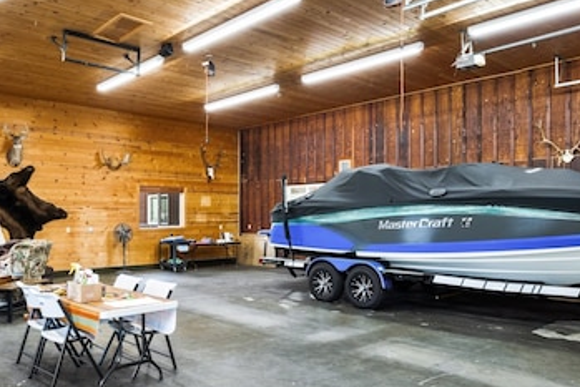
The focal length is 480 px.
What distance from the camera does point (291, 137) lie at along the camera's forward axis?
1307cm

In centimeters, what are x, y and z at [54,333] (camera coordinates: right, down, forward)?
(-208, 123, 392)

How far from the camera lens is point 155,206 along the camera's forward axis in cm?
1271

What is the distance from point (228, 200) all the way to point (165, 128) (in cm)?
284

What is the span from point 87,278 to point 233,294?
15.2 feet

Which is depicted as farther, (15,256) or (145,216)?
(145,216)

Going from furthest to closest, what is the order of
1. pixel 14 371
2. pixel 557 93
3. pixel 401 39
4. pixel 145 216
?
1. pixel 145 216
2. pixel 557 93
3. pixel 401 39
4. pixel 14 371

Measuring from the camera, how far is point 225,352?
4.86 metres

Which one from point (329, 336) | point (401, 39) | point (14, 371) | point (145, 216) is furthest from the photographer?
point (145, 216)

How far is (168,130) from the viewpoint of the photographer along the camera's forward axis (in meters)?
12.6

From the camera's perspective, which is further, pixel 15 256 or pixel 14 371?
pixel 15 256

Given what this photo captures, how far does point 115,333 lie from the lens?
163 inches

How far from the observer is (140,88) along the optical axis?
31.2 ft

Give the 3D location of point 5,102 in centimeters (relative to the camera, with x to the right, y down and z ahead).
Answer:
(-600, -192, 959)

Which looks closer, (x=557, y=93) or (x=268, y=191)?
(x=557, y=93)

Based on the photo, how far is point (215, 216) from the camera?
13.7 m

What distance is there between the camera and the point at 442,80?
9.96 m

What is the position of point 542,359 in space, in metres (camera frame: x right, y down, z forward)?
(2.46, 1.67, 5.06)

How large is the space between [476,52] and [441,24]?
5.13 ft

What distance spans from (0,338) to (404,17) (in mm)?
6453

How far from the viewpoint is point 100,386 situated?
11.8ft

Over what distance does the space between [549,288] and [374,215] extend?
239 cm

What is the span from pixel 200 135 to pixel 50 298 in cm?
995
